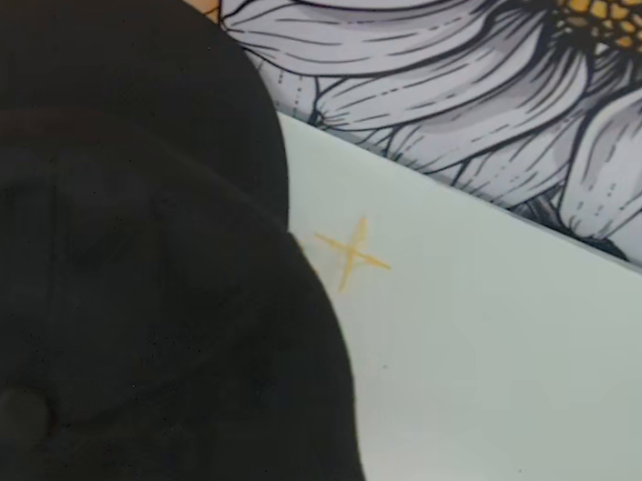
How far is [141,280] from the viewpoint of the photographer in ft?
0.56

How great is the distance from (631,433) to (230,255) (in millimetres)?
206

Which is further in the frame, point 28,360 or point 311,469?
point 311,469

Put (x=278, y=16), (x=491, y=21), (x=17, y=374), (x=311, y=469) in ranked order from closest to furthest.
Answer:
1. (x=17, y=374)
2. (x=311, y=469)
3. (x=491, y=21)
4. (x=278, y=16)

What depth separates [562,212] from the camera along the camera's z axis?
1.075ft

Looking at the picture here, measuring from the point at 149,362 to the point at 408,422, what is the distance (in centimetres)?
13.2

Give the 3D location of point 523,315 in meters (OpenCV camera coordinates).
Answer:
(0.085, 0.031, 0.305)

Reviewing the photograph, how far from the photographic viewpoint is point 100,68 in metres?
0.22

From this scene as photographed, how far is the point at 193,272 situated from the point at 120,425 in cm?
4.6

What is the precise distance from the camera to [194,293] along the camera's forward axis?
175 millimetres

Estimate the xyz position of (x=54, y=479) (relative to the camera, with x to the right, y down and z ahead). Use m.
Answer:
(-0.077, 0.064, 0.164)

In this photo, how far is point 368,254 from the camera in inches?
11.44

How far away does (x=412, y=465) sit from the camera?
0.857ft

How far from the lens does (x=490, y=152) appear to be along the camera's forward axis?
0.31 m

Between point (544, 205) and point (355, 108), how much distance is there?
0.328 feet

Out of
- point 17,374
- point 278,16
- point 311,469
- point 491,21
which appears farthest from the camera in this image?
point 278,16

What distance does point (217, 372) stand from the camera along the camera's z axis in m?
0.18

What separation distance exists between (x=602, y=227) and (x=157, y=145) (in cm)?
23.1

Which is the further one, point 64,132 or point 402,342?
point 402,342

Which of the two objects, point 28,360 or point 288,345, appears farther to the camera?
point 288,345

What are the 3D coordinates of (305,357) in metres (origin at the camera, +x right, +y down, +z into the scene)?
(-0.006, 0.033, 0.186)

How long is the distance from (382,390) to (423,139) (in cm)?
11.3

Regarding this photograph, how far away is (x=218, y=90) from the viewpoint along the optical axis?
0.24m
